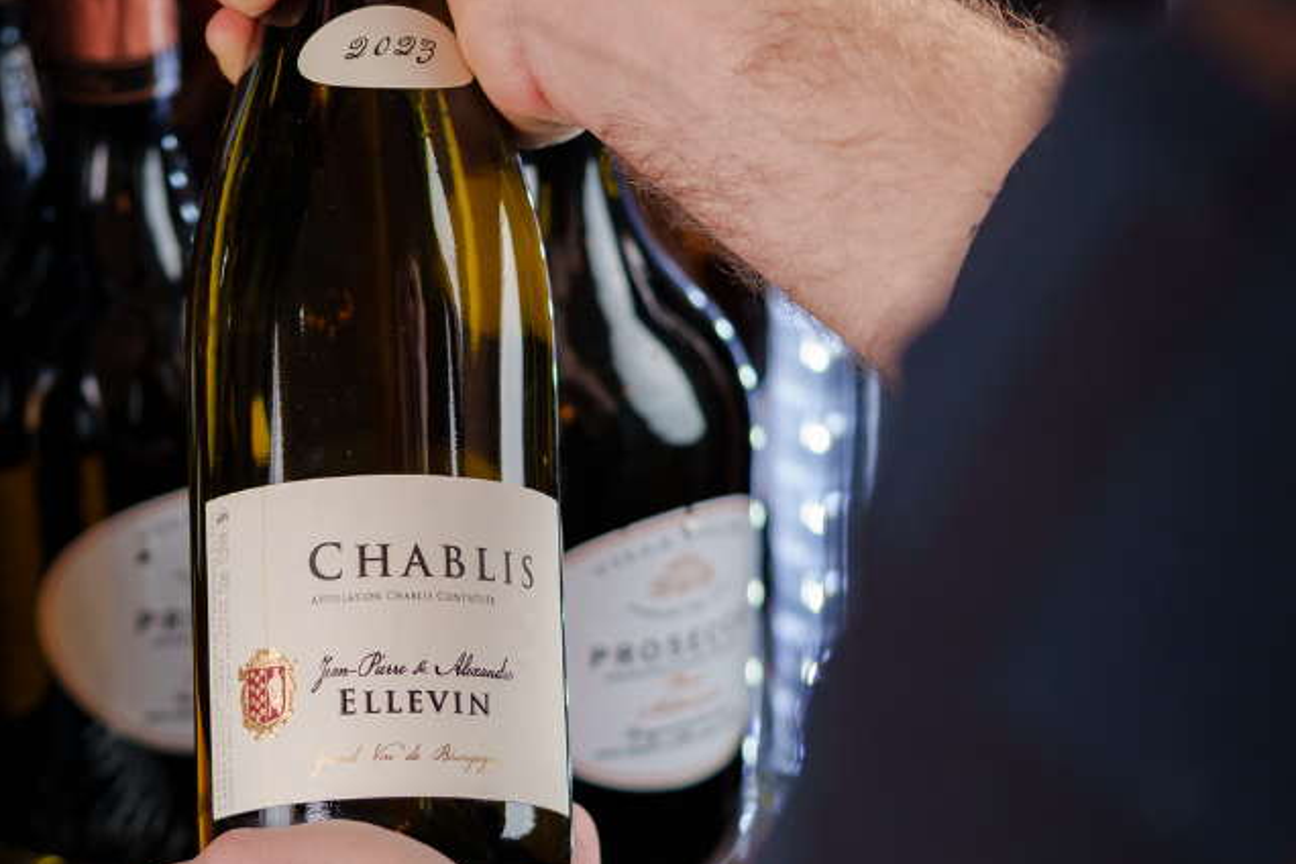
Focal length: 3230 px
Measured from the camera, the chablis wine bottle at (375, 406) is 76.1 centimeters away.
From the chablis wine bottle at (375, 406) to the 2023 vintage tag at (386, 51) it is 8.4 centimeters.
